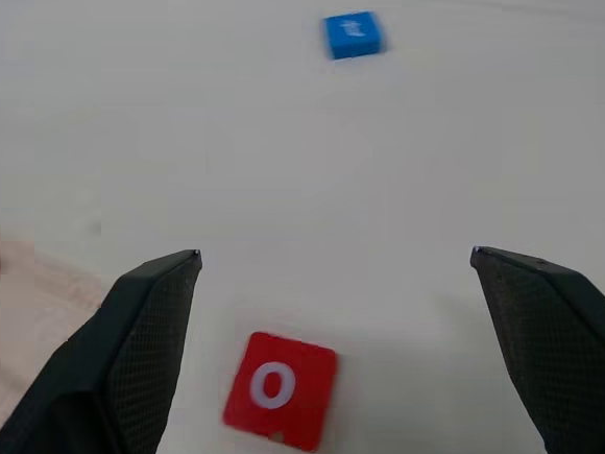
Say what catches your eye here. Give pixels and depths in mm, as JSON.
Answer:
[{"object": "blue block", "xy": [352, 36], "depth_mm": 230}]

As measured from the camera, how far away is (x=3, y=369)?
0.473 ft

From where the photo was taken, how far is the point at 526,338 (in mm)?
81

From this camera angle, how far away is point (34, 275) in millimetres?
165

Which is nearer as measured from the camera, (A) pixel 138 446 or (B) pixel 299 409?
(A) pixel 138 446

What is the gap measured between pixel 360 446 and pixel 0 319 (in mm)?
142

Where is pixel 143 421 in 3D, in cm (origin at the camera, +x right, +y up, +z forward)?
(-2.6, -3.2, 6.8)

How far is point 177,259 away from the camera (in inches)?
3.64

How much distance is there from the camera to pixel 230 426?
12.6 centimetres

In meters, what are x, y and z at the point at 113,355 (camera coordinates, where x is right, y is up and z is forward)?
(-0.028, -0.019, 0.060)

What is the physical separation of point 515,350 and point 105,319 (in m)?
0.079

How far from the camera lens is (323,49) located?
0.240 m

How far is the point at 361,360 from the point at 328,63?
0.555 feet

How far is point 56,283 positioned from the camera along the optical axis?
0.162 m

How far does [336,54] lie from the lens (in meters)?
0.232

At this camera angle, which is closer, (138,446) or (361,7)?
(138,446)

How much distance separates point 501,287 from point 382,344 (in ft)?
0.171

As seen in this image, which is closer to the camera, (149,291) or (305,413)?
(149,291)
